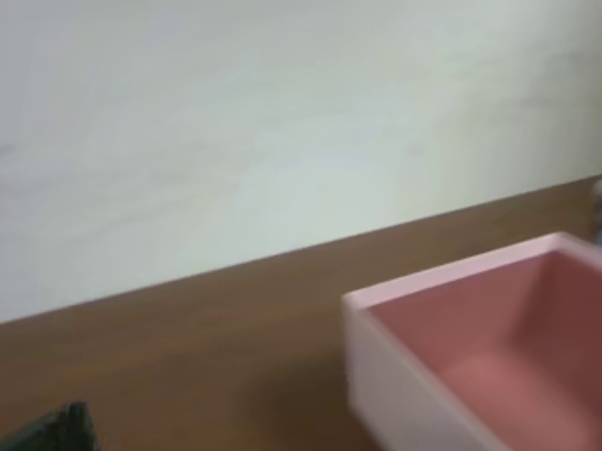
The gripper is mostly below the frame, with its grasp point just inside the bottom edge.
<question>Where does the container near (519,347) sit, left or right, with respect to the gripper? Tell me briefly.</question>
<answer>I'd say right.</answer>
<question>Range to the container near (519,347)? Measure in cm. Tell me briefly.</question>
<answer>47.0 cm or so.</answer>
